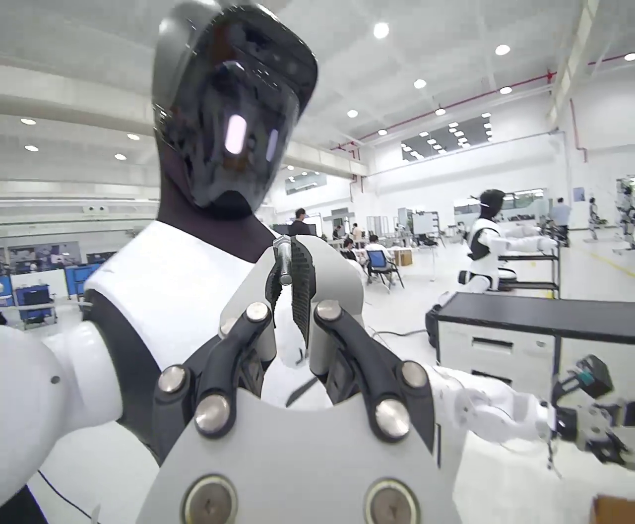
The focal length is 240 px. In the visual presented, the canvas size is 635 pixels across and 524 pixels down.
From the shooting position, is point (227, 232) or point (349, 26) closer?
point (227, 232)

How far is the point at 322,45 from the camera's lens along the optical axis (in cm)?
343.0

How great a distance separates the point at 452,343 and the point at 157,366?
95.3 cm

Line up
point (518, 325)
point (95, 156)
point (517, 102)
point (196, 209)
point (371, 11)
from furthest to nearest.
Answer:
point (517, 102) > point (95, 156) > point (371, 11) > point (518, 325) > point (196, 209)

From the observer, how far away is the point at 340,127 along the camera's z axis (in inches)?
231.62

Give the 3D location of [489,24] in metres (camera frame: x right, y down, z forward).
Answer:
(2.734, -3.327, 3.057)

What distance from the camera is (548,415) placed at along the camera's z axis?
0.347m

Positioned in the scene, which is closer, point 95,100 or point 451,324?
point 451,324

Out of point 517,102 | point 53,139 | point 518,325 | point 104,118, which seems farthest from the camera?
point 517,102

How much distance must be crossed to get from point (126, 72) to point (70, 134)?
1.617 metres

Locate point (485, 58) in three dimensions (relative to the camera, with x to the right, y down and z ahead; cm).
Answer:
(318.1, -337.7, 375.3)

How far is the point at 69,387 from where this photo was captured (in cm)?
17.5

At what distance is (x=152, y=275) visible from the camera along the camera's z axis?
8.99 inches

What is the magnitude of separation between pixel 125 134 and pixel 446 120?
6917 mm

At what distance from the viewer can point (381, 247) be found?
386.5 centimetres

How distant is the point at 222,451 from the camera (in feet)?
0.168

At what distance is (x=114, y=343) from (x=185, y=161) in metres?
0.187

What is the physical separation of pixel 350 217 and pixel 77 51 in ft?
19.007

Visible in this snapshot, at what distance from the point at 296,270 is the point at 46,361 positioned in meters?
0.210

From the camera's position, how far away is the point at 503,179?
5372 mm

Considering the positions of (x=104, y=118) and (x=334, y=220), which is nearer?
(x=104, y=118)

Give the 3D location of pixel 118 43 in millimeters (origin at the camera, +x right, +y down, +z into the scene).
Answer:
(-2244, -2568, 2715)

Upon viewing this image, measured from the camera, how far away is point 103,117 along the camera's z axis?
3.244 meters
